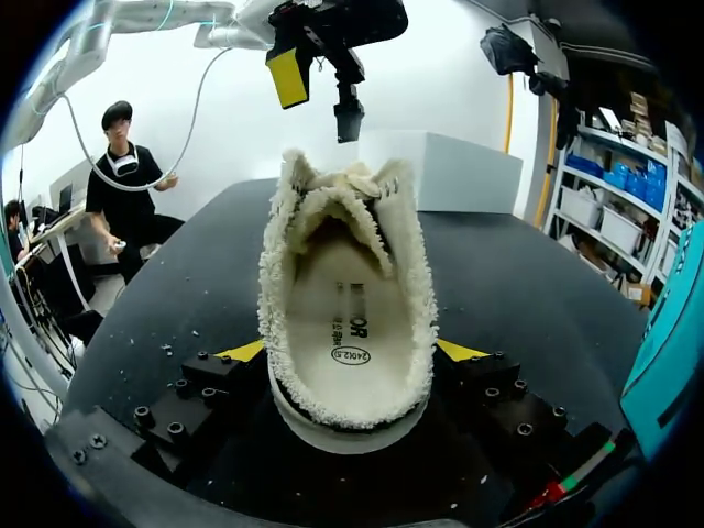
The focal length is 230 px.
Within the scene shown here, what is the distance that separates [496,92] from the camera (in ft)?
3.820

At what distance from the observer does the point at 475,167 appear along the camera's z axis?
0.374m

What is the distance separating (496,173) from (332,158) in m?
1.163

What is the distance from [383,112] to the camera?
1.262 meters

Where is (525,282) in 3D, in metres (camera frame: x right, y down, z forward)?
(0.190, 0.023, 0.204)

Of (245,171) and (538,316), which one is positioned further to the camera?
(245,171)

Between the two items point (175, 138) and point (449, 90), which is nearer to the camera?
point (175, 138)

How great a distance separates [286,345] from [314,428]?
0.111 ft

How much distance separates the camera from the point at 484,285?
0.197m

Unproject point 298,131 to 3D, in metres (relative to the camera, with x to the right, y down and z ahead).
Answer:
(-0.330, -0.784, 1.227)

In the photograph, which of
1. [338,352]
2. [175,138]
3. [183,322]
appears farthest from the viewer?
[175,138]

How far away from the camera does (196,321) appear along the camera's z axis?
0.446 feet

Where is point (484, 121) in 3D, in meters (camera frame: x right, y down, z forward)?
(0.979, -1.038, 1.296)

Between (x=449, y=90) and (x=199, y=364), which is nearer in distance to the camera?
(x=199, y=364)

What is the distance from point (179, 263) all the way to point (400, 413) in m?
0.251

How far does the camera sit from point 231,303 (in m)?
0.158

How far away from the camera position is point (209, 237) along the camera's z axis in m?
0.264

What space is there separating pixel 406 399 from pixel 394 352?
0.028 metres

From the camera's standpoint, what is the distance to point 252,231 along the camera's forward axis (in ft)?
0.911

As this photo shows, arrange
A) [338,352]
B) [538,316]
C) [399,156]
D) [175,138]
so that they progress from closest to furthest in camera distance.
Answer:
1. [338,352]
2. [538,316]
3. [399,156]
4. [175,138]

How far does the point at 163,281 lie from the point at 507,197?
62.5 centimetres

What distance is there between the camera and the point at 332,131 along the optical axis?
126.7 centimetres

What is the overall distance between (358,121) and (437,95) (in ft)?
4.955
